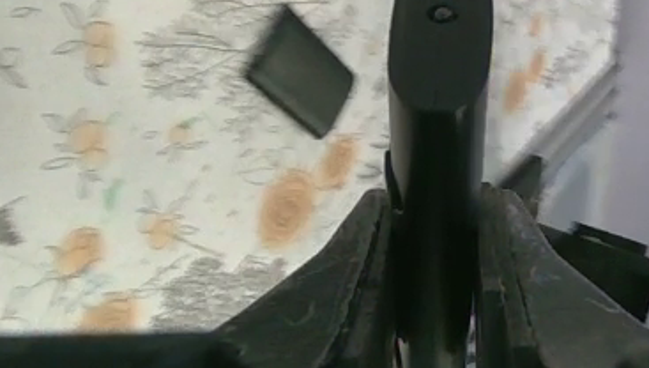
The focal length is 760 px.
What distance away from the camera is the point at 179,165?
12.74 inches

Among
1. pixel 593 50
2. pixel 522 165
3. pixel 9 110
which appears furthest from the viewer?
pixel 593 50

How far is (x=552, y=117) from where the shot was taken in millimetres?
661

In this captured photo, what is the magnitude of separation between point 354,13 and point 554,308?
1.041 feet

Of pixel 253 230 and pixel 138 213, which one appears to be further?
pixel 253 230

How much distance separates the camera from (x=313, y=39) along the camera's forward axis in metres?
0.36

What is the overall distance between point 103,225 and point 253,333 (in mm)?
235

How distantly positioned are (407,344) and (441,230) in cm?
3.2

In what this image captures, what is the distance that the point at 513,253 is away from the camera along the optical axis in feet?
0.33

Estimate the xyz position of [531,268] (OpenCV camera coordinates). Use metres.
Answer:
(0.027, 0.011, 0.096)

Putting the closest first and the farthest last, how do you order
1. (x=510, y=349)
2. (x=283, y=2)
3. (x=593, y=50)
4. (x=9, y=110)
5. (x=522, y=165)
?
(x=510, y=349) → (x=9, y=110) → (x=283, y=2) → (x=522, y=165) → (x=593, y=50)

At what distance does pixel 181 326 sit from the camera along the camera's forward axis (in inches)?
14.02

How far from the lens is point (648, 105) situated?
0.78m

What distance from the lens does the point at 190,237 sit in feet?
1.12

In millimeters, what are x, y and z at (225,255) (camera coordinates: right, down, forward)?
(-43, 32, 364)

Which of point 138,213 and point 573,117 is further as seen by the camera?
point 573,117

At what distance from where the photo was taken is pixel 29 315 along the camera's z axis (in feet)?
0.96

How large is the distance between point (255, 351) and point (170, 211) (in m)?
0.26

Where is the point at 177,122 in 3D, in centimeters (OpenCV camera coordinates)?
(-5.7, -2.5, 31.6)

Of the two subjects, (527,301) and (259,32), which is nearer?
(527,301)

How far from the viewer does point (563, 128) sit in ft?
2.26

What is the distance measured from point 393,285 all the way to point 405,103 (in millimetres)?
27
